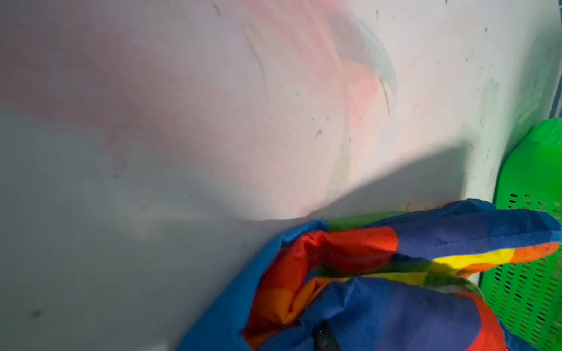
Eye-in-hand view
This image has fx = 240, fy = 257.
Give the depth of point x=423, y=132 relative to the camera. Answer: 14.9 centimeters from the camera.
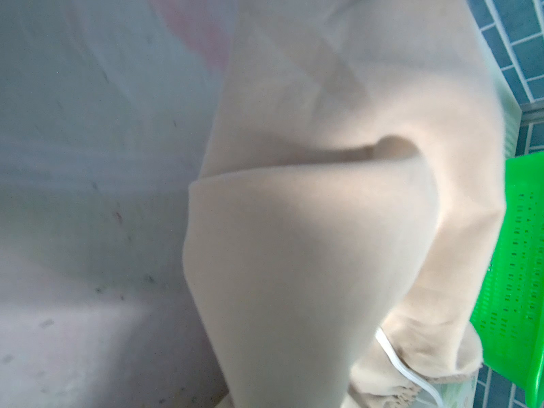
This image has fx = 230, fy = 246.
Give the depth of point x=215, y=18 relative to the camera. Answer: 13.3 centimeters from the camera.
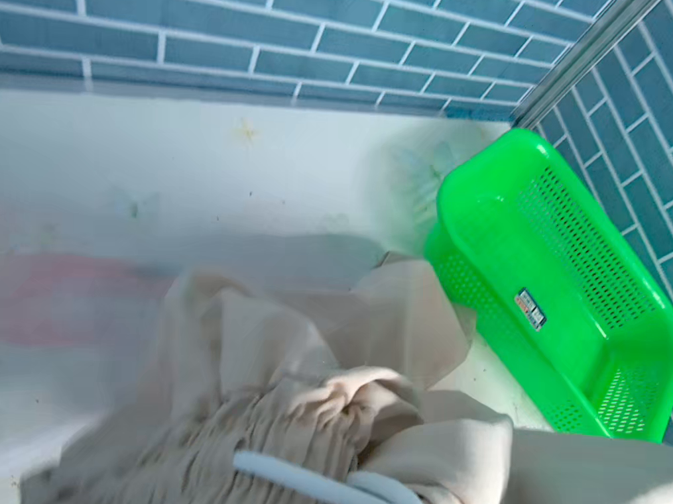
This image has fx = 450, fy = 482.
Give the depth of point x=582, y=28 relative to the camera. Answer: 62.7 centimeters from the camera.
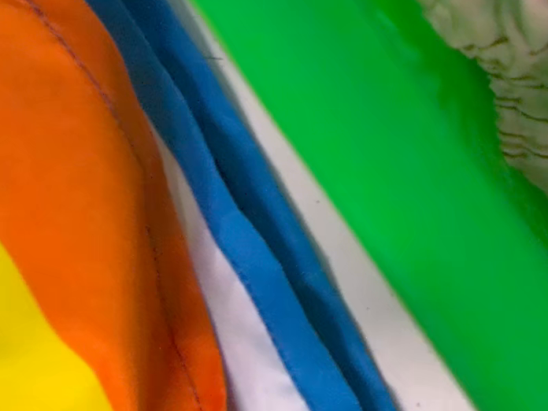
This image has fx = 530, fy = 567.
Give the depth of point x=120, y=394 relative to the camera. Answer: 14.8 centimeters from the camera.
